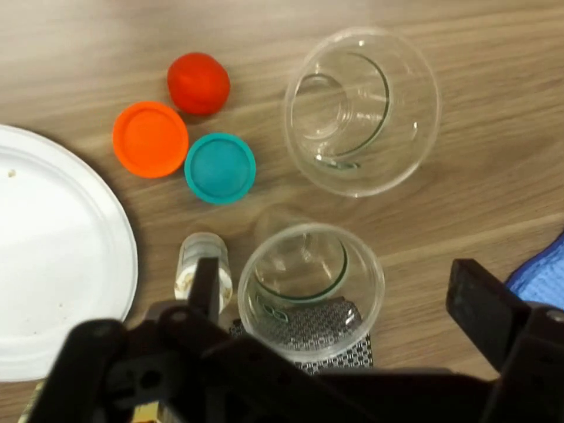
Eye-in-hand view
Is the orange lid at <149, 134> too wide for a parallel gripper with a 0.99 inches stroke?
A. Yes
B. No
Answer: A.
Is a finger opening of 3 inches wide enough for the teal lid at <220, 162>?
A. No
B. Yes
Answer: B.
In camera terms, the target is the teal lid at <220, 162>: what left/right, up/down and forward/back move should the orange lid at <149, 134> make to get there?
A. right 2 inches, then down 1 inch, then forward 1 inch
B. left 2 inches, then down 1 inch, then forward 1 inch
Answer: A.
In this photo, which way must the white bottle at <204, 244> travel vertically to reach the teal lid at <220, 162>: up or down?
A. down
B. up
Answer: B.
